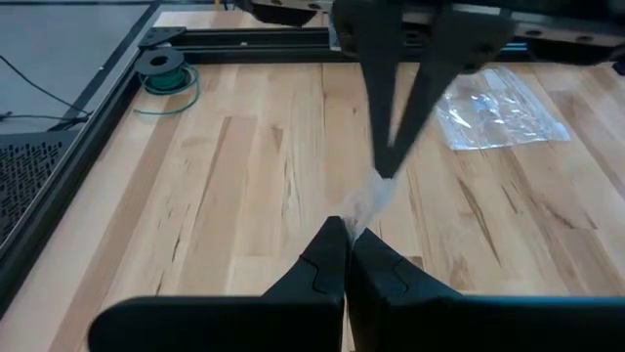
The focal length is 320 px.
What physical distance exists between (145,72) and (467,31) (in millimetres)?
434

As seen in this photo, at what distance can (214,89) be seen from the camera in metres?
0.454

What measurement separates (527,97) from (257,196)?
0.387 m

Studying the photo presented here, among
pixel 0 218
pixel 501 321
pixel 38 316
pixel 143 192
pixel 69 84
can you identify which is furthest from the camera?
pixel 69 84

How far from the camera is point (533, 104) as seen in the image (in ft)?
1.378

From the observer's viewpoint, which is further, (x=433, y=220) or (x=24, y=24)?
(x=24, y=24)

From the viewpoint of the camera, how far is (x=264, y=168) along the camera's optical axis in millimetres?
361

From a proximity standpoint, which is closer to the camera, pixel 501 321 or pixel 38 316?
pixel 501 321

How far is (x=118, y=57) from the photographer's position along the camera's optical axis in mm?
1984

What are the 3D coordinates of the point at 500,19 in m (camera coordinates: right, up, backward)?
(0.071, 0.061, -0.120)

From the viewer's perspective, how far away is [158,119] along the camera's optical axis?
1.366 feet

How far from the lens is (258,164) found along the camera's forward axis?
36.4cm

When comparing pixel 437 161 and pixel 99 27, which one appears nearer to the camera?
pixel 437 161

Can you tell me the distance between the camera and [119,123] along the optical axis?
16.27 inches

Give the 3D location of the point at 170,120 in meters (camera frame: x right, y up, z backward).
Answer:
(-0.190, 0.077, -0.415)

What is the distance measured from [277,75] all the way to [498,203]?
33.8 centimetres

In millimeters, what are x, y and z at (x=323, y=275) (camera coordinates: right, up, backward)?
(2, -20, -65)

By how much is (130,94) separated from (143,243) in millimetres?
248

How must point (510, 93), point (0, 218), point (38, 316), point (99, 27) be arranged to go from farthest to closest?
point (99, 27)
point (0, 218)
point (510, 93)
point (38, 316)

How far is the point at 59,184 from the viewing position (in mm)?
331

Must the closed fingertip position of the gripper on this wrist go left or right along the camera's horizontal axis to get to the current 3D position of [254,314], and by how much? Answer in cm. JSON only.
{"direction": "left", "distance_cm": 1.7}

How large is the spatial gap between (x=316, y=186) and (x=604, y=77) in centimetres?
46.0

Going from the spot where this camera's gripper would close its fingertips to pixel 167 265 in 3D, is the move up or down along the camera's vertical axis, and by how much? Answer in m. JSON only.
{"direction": "down", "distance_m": 0.060}

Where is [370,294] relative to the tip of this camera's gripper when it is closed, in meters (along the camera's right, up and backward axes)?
(0.002, -0.006, 0.041)

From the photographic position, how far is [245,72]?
18.88 inches

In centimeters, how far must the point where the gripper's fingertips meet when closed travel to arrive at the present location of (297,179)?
24.2

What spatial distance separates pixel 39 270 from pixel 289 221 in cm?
23.3
